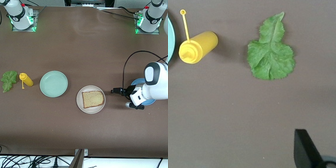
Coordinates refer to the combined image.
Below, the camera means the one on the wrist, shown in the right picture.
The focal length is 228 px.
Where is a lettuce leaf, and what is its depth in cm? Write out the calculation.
Position in the image: (272, 49)
Edges: (262, 23), (275, 79)
Apparent size = sqrt((275 - 262)**2 + (79 - 23)**2) = 57 px
Actual size ~ 14.4 cm
Distance = focal length * actual size / apparent size = 228 * 14.4 / 57 = 57.6 cm
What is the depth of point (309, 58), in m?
0.560
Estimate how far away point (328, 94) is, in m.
0.573
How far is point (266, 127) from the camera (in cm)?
61.2
